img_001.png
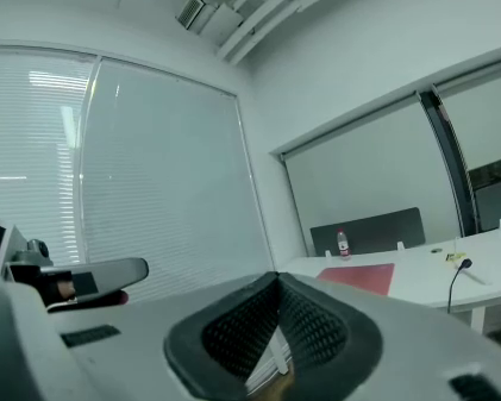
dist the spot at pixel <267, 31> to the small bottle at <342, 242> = 200.4 cm
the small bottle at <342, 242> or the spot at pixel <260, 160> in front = The small bottle at <342, 242>
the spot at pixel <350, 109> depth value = 111.4 cm
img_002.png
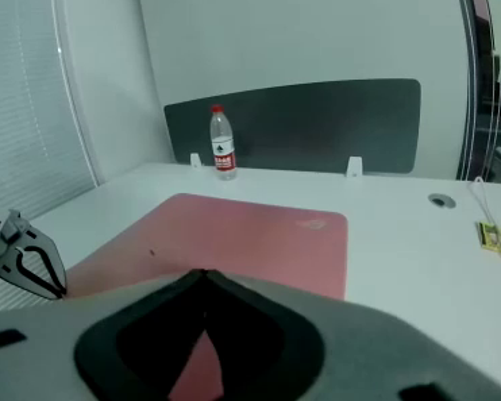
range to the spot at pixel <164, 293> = 8.2 cm
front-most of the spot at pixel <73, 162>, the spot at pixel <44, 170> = The spot at pixel <44, 170>
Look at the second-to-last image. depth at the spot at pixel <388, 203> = 110.5 cm
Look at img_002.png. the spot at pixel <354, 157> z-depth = 54.4 cm
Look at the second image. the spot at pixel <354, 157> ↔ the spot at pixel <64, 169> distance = 101.4 cm
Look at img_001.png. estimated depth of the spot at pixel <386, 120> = 103.8 cm
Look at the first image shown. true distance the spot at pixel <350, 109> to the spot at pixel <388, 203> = 77.5 cm
